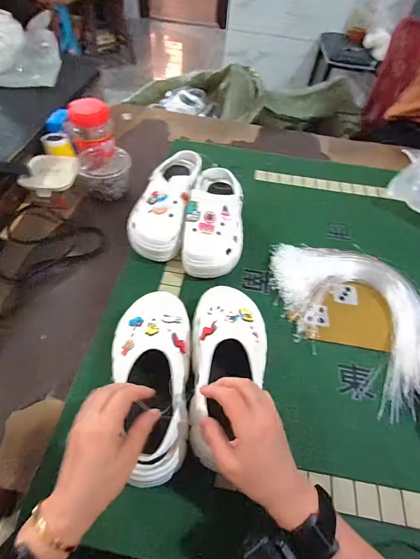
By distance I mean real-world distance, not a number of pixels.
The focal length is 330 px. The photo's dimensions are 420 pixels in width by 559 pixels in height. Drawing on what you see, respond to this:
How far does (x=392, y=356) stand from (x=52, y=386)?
54.5 centimetres

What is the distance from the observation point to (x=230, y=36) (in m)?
2.331

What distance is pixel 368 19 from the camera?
6.571 feet

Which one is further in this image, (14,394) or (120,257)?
(120,257)

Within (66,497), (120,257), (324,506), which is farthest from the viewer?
(120,257)

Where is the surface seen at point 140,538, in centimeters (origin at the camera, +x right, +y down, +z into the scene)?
(-8.3, 30.9, 38.7)

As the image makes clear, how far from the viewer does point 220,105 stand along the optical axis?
1.283 meters

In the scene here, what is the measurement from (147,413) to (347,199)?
2.247 ft

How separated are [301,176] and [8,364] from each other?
2.468 ft

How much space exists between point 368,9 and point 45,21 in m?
2.021

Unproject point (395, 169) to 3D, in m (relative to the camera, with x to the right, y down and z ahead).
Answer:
(0.476, -0.283, 0.835)

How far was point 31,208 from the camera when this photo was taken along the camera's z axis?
70.2 centimetres

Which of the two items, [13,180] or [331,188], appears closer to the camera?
[13,180]

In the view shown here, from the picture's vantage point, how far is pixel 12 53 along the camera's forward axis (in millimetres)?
797

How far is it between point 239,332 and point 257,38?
262.3 cm

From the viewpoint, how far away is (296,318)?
57.8cm

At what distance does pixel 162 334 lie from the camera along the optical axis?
442mm

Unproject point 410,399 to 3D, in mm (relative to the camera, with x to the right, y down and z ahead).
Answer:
(304, 182, 493)

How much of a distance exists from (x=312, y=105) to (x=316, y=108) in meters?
0.018

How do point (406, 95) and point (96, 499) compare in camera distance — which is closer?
point (96, 499)

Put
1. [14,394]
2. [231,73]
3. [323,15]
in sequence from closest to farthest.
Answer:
[14,394] < [231,73] < [323,15]

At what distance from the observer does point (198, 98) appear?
53.23 inches

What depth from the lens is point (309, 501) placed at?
32.8 centimetres
